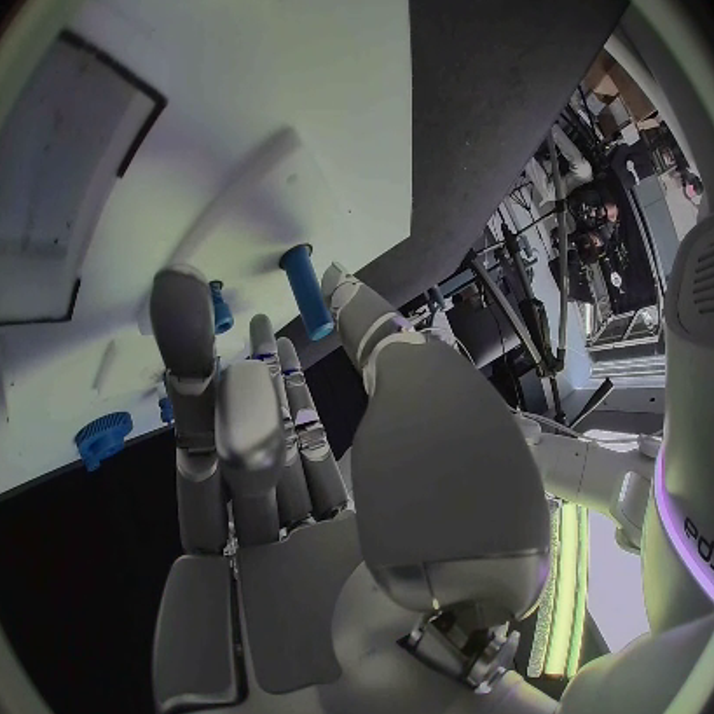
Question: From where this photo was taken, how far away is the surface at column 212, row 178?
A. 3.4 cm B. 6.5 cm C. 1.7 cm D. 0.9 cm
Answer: B.

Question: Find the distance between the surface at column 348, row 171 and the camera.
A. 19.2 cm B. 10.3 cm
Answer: B.

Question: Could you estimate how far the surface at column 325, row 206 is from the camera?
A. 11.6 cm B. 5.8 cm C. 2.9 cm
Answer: A.

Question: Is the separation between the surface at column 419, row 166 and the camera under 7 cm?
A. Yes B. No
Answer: B.

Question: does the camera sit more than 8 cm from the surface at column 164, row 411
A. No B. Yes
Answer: B.

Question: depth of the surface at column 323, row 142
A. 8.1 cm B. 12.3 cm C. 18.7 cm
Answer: A.

